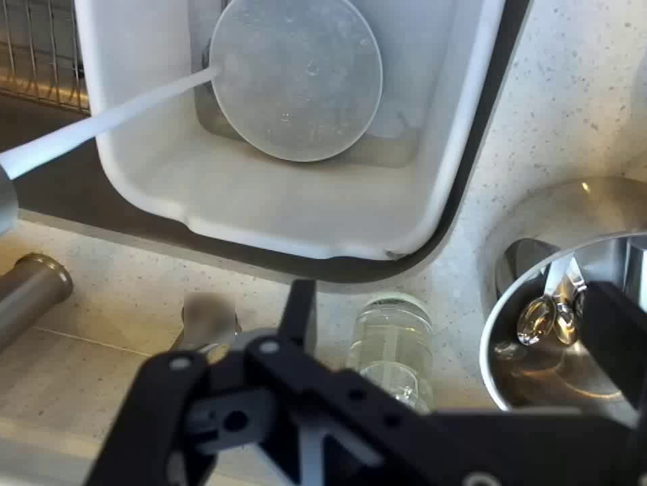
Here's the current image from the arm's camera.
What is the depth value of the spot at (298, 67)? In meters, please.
Looks like 0.494 meters.
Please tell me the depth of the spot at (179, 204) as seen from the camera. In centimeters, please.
About 45.4 centimeters from the camera.
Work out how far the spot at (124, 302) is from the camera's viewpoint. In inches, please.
Looks like 18.8 inches.
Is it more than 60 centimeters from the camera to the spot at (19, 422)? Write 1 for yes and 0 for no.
0
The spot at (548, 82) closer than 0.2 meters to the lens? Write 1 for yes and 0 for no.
0
